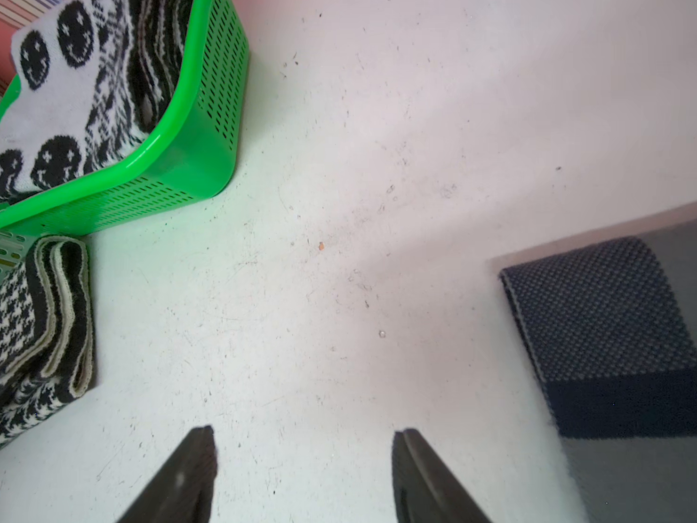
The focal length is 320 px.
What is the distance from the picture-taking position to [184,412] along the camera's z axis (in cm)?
23.7

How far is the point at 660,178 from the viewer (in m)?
0.188

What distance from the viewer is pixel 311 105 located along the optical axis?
297 millimetres

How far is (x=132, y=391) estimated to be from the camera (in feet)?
0.859

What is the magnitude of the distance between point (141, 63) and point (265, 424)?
253 millimetres

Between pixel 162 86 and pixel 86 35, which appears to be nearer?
pixel 162 86

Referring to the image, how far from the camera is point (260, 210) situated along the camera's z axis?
0.913 feet

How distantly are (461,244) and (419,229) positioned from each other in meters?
0.028

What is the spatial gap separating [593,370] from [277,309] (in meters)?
0.184

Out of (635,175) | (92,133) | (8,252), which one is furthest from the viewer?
(8,252)

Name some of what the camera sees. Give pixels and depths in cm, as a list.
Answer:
- navy scarf [606, 317]: 15.5 cm

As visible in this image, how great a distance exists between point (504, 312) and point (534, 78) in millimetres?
151

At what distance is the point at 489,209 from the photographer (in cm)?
21.2

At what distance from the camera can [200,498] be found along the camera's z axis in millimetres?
77

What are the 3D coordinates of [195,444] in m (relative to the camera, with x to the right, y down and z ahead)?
(-0.040, 0.045, 0.078)

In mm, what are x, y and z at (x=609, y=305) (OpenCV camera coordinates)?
(114, 18, 155)

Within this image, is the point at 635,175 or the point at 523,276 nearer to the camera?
the point at 523,276

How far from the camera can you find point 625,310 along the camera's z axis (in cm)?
15.3
